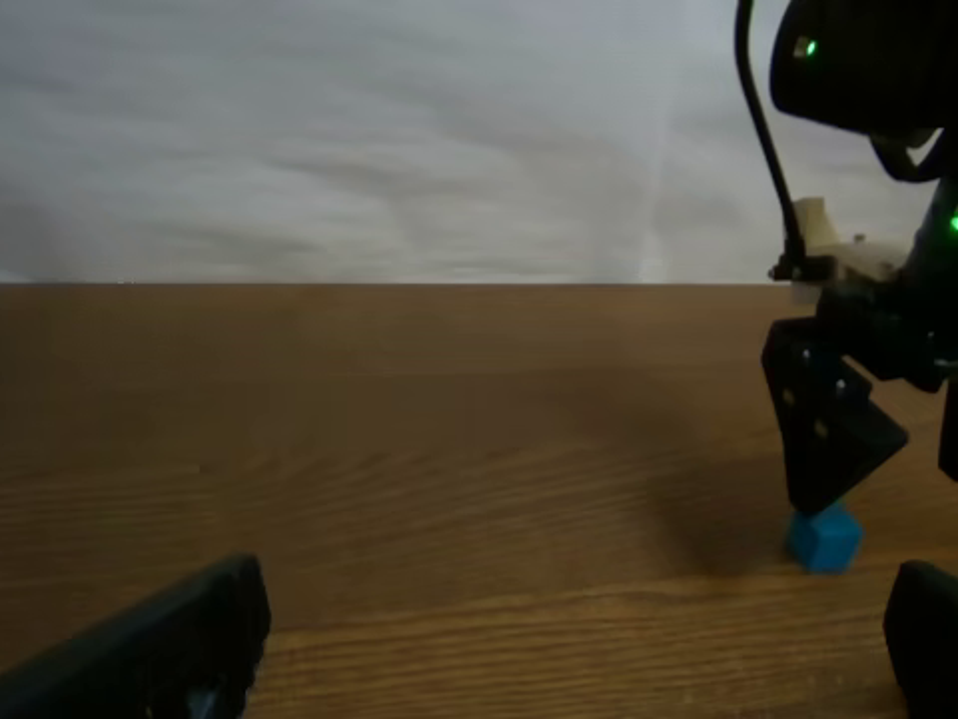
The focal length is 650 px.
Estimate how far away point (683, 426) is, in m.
0.461
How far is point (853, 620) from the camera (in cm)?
32.3
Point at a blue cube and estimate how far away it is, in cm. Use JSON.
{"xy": [825, 538], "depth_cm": 34.0}
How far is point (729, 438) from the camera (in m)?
0.454
